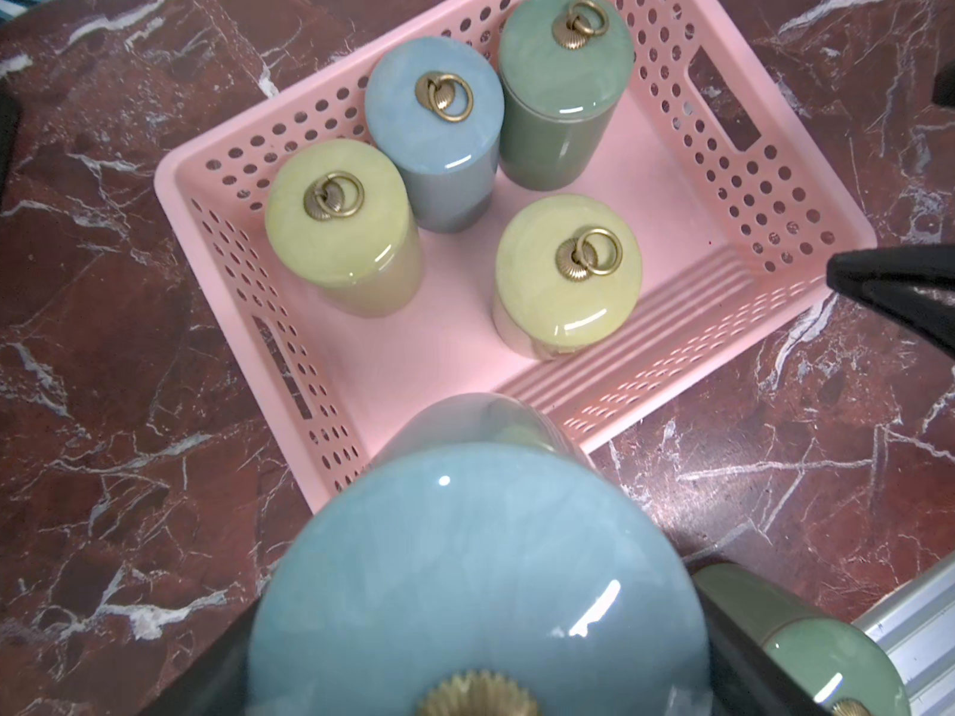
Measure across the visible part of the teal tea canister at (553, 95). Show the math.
Real span ≈ 6.8 cm
Edges: (505, 95), (621, 95)
Span in pixels = 621 − 505 = 116 px
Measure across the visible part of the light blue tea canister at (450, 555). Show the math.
Real span ≈ 6.6 cm
Edges: (285, 555), (677, 555)
Span in pixels = 677 − 285 = 392 px
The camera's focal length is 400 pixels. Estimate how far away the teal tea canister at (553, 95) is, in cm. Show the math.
Depth = focal length × real span ÷ span in pixels = 400 × 6.8 ÷ 116 = 23.4 cm
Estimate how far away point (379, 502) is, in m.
0.065
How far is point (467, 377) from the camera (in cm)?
29.6
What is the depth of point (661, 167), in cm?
31.6
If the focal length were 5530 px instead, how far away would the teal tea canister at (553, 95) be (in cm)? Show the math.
Depth = focal length × real span ÷ span in pixels = 5530 × 6.8 ÷ 116 = 324.2 cm
